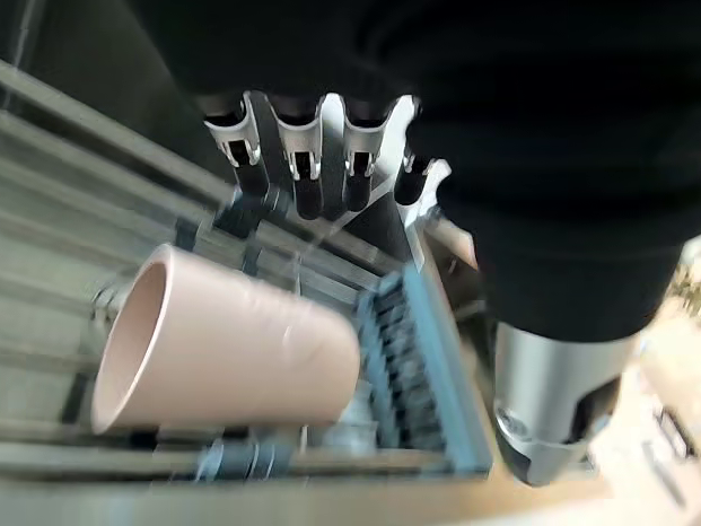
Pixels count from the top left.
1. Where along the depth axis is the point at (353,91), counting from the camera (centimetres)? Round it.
7 cm.
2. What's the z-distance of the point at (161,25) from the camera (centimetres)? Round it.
7 cm.
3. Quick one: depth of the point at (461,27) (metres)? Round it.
0.05 m.
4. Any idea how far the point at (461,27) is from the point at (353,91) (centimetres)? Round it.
3 cm.
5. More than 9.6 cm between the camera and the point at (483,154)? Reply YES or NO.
NO.
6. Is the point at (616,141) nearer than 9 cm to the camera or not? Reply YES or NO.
YES.
